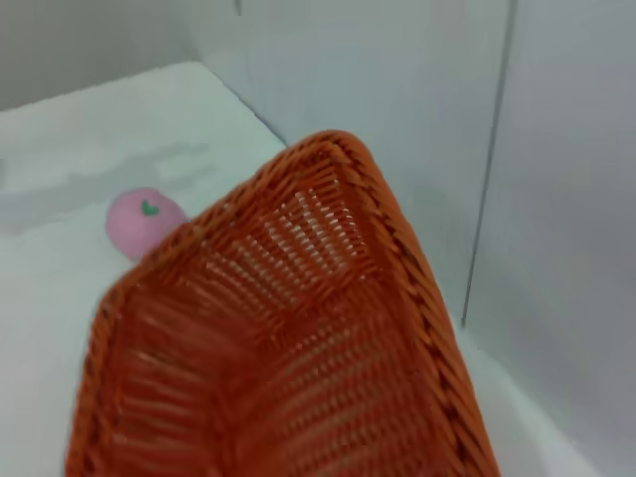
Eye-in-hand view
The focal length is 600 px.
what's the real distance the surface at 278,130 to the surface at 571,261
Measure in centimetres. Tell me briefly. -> Best guess: 39.4 cm.
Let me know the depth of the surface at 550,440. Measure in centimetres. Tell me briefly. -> It's about 41.6 cm away.
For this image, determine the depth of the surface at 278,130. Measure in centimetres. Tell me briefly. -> About 66.3 cm.
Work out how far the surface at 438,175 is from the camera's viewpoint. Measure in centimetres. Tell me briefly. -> Looks like 42.6 cm.
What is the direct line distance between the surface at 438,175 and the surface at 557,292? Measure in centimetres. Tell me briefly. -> Just about 11.5 cm.
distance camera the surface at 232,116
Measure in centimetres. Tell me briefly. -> 70.8 cm, roughly.
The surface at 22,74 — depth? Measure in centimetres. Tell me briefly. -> The depth is 88.7 cm.
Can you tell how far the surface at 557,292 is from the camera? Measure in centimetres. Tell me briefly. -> I'd say 36.6 cm.
